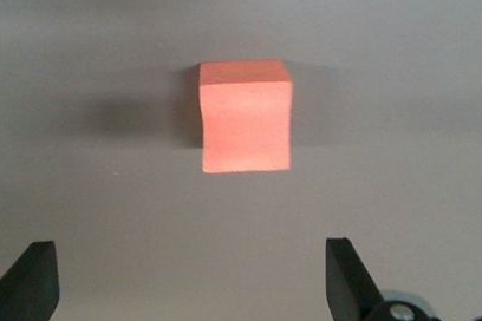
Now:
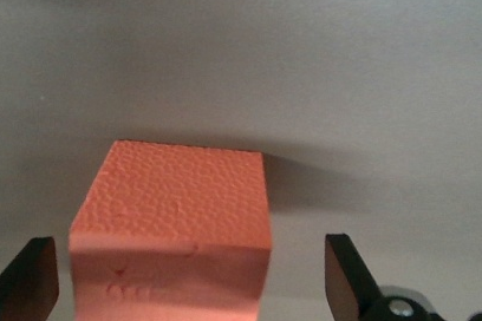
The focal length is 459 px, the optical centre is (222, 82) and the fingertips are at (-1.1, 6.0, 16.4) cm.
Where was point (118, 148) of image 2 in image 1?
[204, 67]
